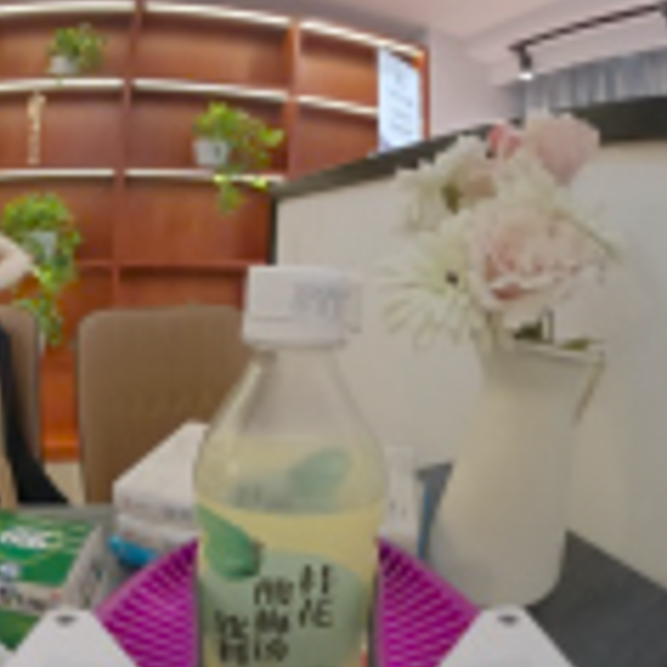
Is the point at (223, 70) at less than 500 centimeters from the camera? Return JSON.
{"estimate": true}

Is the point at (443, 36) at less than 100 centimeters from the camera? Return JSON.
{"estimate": false}

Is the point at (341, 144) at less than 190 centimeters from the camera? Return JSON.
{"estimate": false}

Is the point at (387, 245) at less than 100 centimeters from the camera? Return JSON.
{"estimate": true}

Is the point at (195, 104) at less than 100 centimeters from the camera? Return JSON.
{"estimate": false}

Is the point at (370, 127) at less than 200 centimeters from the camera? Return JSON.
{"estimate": false}

